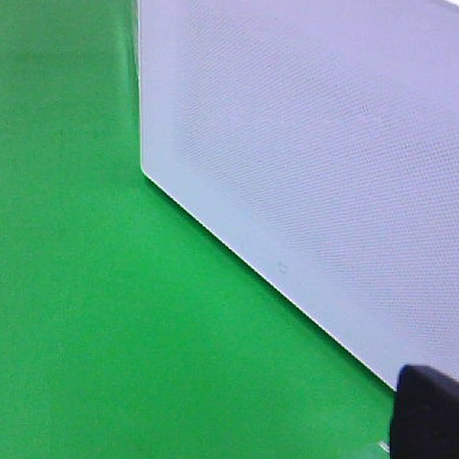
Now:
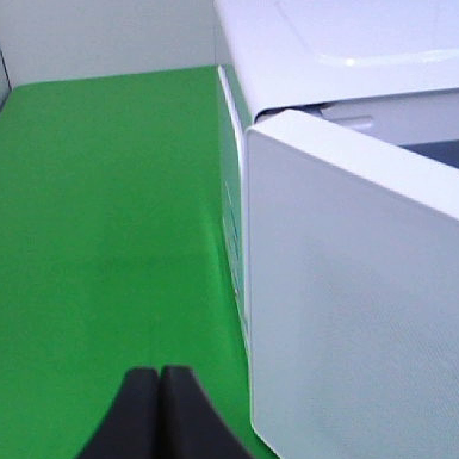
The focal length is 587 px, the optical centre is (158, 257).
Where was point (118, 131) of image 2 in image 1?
out of view
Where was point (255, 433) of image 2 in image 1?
[144, 174]
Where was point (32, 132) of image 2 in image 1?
out of view
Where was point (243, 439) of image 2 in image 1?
[137, 184]
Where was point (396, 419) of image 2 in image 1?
[235, 117]
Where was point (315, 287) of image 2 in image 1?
[185, 16]
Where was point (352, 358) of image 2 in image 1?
[208, 74]
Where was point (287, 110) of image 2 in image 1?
out of view
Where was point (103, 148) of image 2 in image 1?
out of view
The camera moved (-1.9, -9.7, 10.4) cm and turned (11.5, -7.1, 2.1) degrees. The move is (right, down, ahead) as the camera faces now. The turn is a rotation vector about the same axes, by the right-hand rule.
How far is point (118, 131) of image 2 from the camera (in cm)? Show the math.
Same point in image 1: out of view, so can't triangulate
Depth by eye: about 95.4 cm
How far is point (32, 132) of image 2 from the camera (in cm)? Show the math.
Same point in image 1: out of view, so can't triangulate
Depth by eye: about 99.1 cm
